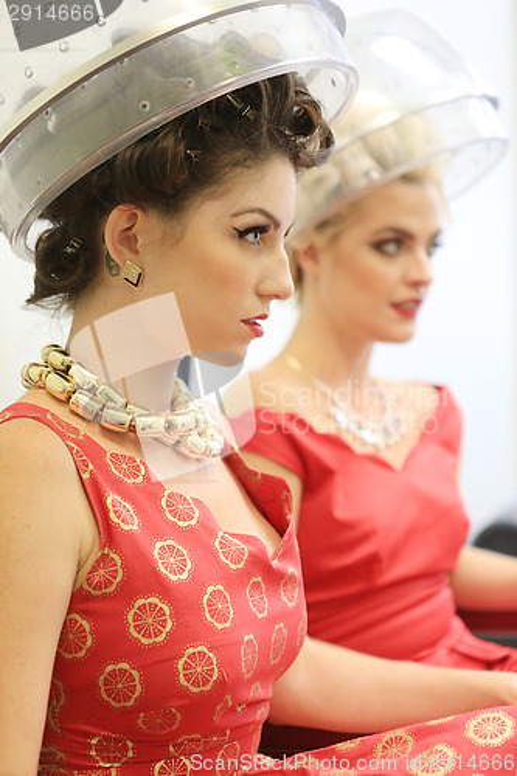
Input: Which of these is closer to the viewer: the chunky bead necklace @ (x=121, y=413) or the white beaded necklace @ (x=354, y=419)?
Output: the chunky bead necklace
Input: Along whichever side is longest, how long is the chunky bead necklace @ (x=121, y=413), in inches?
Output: 7 in
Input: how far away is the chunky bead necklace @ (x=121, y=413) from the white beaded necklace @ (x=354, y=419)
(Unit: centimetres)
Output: 60 cm
